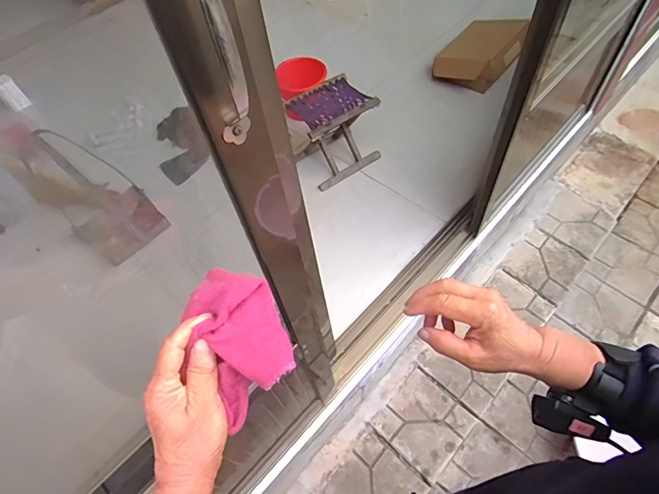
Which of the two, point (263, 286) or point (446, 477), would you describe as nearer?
point (263, 286)

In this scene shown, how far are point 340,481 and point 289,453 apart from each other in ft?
0.59

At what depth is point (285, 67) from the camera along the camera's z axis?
176.6cm

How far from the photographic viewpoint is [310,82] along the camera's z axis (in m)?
1.77

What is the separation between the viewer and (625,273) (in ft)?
4.85

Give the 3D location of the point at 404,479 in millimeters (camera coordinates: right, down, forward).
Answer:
(205, 639, 1124)

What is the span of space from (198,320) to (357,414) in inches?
39.66

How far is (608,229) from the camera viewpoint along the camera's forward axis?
1.49 m

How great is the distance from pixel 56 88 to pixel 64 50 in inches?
7.98

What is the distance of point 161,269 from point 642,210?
185.7cm

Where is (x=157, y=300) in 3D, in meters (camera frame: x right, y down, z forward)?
(-0.622, 0.192, 1.475)

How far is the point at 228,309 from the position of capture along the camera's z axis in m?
0.34

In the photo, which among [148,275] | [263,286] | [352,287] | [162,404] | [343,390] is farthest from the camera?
[148,275]

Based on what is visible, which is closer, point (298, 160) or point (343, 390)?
point (343, 390)

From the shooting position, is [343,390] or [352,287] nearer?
[343,390]

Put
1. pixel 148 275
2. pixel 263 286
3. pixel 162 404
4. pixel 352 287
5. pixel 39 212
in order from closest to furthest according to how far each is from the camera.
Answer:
pixel 162 404, pixel 263 286, pixel 352 287, pixel 148 275, pixel 39 212

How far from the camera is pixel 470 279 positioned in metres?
1.42

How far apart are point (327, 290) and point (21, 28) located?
1.82m

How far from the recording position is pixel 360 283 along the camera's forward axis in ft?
4.34

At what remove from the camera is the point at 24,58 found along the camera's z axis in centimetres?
189.8

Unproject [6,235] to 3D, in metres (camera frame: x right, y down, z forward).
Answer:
(-1.255, -0.043, 1.589)

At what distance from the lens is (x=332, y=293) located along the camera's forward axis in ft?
4.32

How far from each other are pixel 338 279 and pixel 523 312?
2.047 ft
